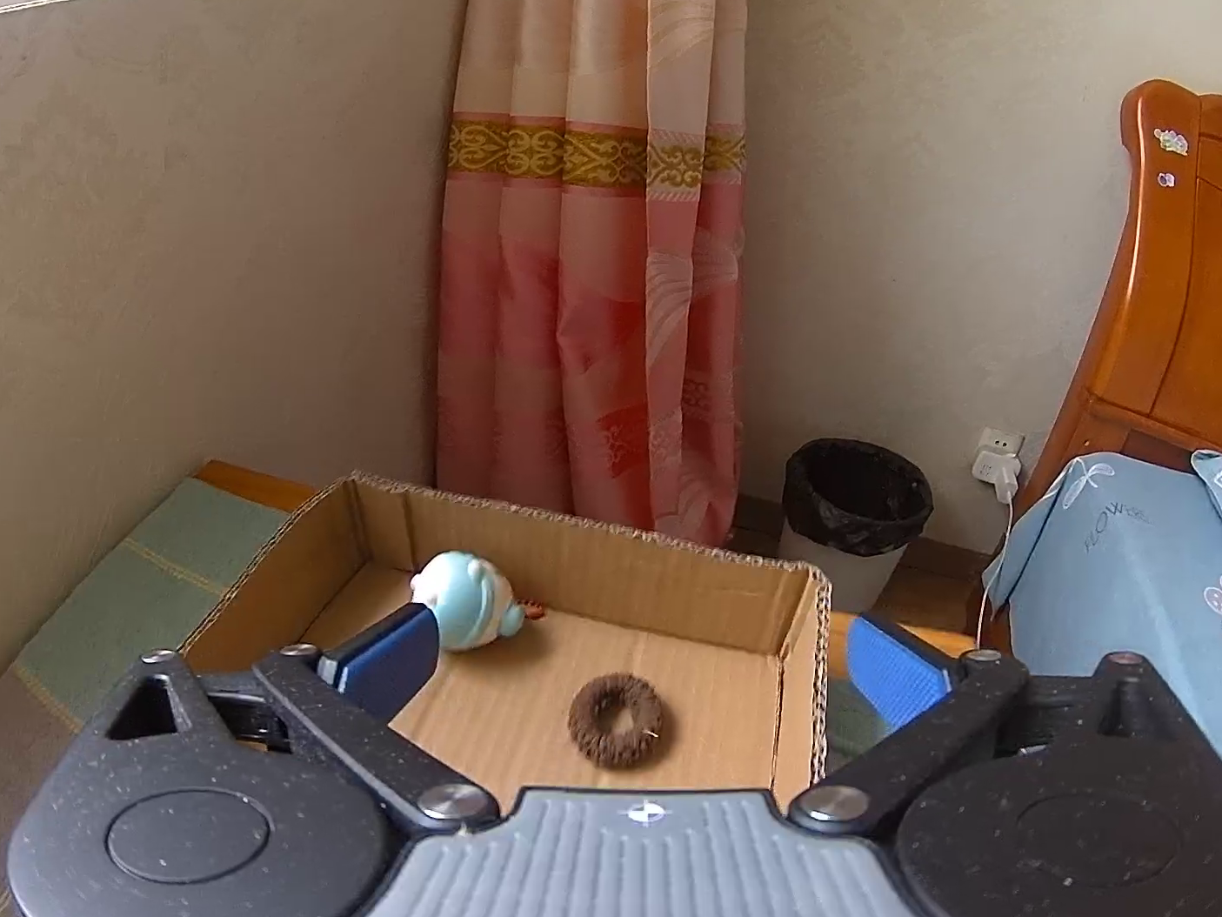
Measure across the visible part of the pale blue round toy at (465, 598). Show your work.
Physical size ≈ 4.7 cm
Edges: (440, 554), (490, 641)
Size in pixels = sqrt((490 - 440)^2 + (641 - 554)^2) = 100 px
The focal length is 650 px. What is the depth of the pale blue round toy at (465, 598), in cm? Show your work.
Depth = focal length * physical size / size in pixels = 650 * 4.7 / 100 = 30.6 cm
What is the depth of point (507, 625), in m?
0.30
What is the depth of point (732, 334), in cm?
87.7
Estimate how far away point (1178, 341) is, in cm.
71.9
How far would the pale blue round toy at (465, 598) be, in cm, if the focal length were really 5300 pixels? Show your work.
Depth = focal length * physical size / size in pixels = 5300 * 4.7 / 100 = 249.1 cm
